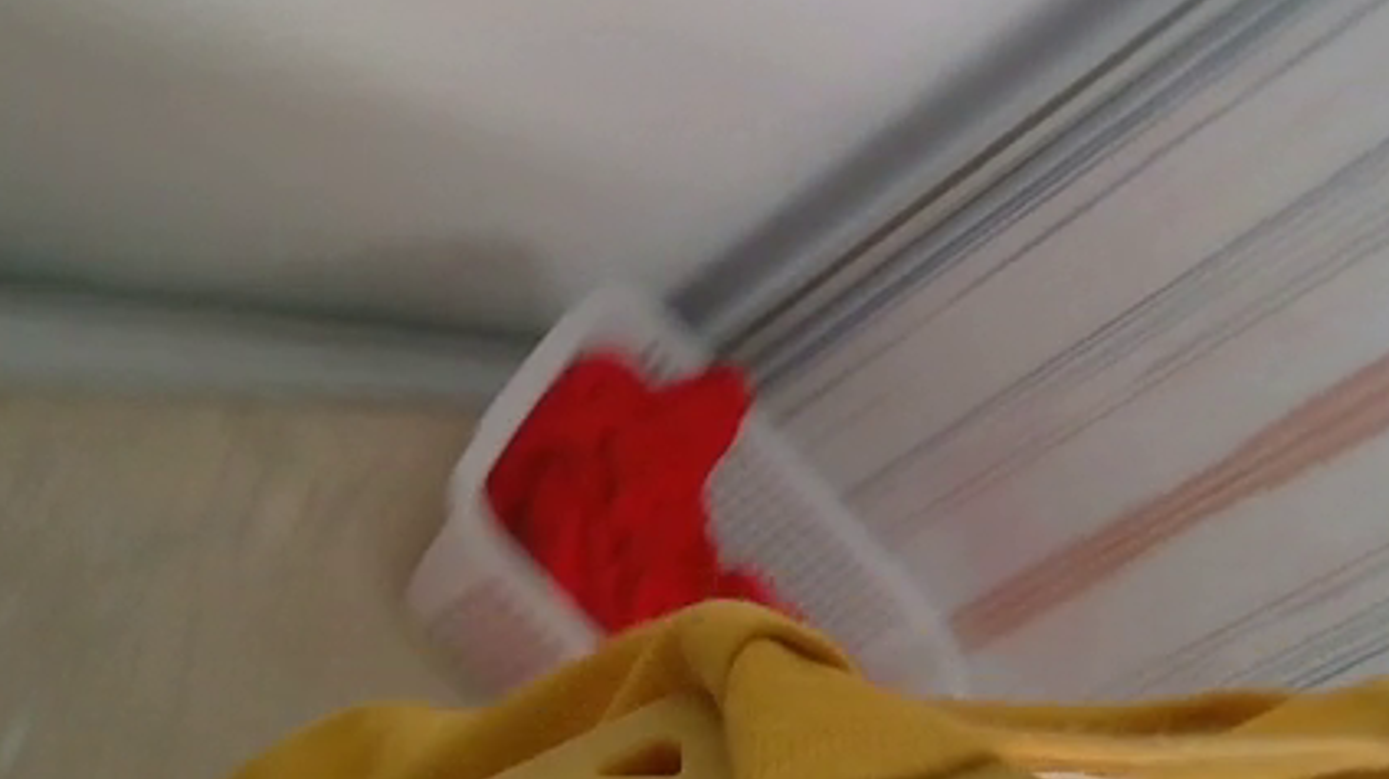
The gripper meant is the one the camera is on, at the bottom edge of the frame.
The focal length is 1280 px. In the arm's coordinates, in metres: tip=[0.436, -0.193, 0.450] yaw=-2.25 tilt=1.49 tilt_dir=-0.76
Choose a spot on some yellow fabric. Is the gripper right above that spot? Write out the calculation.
Yellow fabric: pixel (794, 715)
Spot straight below the gripper: (741, 745)
Gap right in the picture: about -0.005 m (measured in the arm's xy plane; from this camera angle, the point appears right of the landing spot)
Gap up in the picture: about -0.007 m (measured in the arm's xy plane; from this camera angle, the point appears above the landing spot)
Picture right, in the arm's axes = (cos(yaw), sin(yaw)) = (cos(-2.25), sin(-2.25)) = (-0.628, -0.778)
Picture up, in the arm's axes = (-sin(yaw), cos(yaw)) = (0.778, -0.628)
Move = gap right * picture right + gap up * picture up = -0.005 * (-0.628, -0.778) + (-0.007) * (0.778, -0.628) = (-0.002, 0.008) m
New position = tip + move = (0.436, -0.193) + (-0.002, 0.008) = (0.434, -0.185) m
Length of the move = sqrt((-0.002)^2 + 0.008^2) = 0.008 m
Lined up (within 0.02 m)? 0.008 < 0.02, so yes
